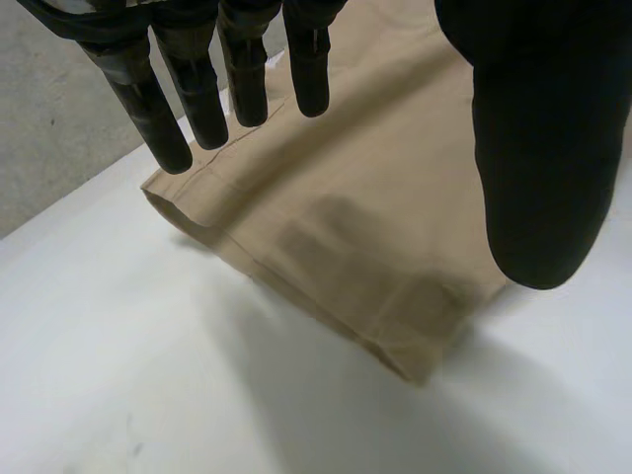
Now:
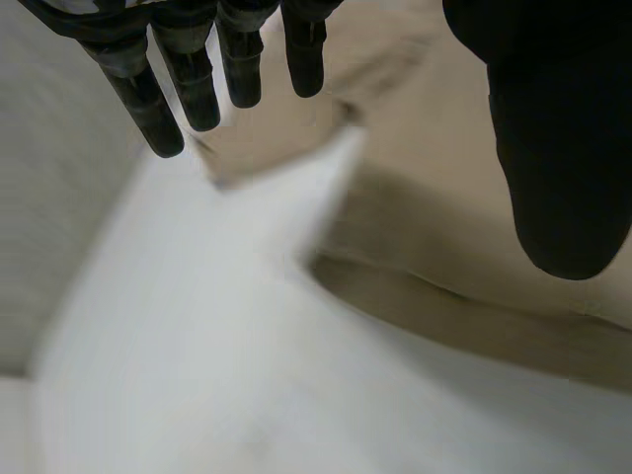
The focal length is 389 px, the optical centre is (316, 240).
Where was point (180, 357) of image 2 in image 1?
[48, 356]
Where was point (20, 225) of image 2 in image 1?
out of view
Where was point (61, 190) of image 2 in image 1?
[38, 145]
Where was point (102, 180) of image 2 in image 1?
[84, 153]
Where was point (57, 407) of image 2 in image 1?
out of view
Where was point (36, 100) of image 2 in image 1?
[56, 54]
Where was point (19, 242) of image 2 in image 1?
out of view
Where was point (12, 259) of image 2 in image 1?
out of view
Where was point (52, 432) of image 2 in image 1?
out of view
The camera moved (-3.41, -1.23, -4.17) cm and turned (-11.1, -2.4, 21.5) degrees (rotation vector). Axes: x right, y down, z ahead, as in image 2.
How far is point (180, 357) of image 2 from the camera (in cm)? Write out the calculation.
In image 1: (48, 356)
Lens distortion: small
With the camera's turn undone = (48, 356) rotated by (11.1, 2.4, -21.5) degrees = (128, 356)
Shift in x = 128 - 180 = -52 px
Pixels from centre = 128 - 316 = -188 px
Depth = (focal length · move right - pixels from centre · move ahead) / shift = (389 · (-3.41) - (-188) · (-4.17)) / (-52) = (-1326.49 - 783.96) / (-52) = -2110.45 / (-52) = 40.6 cm
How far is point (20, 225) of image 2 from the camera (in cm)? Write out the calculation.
In image 1: out of view, so can't triangulate
Depth by eye ≈ 61.7 cm
